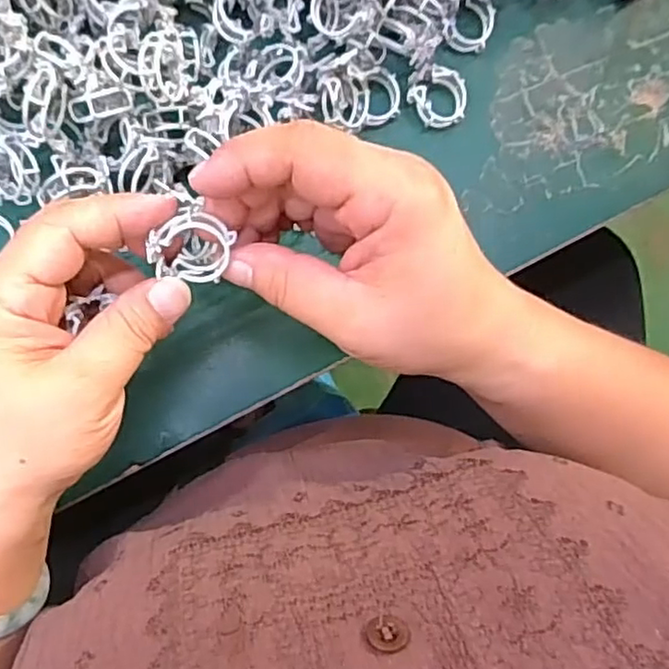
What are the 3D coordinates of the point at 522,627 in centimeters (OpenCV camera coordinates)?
(5.5, 8.7, 17.6)

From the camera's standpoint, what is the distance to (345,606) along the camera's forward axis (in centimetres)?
18.8

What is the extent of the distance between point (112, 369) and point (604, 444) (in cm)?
19.6

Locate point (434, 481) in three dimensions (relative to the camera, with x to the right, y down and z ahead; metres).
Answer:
(0.038, 0.057, 0.237)

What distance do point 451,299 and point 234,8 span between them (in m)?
0.197

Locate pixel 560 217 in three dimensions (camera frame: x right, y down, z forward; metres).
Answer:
(0.115, -0.057, 0.346)

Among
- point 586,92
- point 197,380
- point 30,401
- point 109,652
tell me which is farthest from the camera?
point 586,92

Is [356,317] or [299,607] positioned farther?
[356,317]

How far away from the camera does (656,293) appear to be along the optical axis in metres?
1.153

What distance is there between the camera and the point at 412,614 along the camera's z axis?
185 mm

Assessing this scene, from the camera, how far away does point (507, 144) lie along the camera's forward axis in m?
0.347

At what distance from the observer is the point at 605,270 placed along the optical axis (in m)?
0.564

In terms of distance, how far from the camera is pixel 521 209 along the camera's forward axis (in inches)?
13.53

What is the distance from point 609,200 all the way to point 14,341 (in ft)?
0.976

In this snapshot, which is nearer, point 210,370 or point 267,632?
point 267,632

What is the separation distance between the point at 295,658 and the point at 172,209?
15.6 centimetres

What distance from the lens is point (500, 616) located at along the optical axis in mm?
180

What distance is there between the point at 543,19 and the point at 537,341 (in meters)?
0.200

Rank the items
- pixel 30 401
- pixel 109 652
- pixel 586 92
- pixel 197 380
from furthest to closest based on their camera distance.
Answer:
1. pixel 586 92
2. pixel 197 380
3. pixel 30 401
4. pixel 109 652

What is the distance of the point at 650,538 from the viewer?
0.668ft

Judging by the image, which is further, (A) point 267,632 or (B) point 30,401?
(B) point 30,401

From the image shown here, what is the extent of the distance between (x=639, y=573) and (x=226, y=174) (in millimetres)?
180

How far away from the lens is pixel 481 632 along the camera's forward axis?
0.581 ft
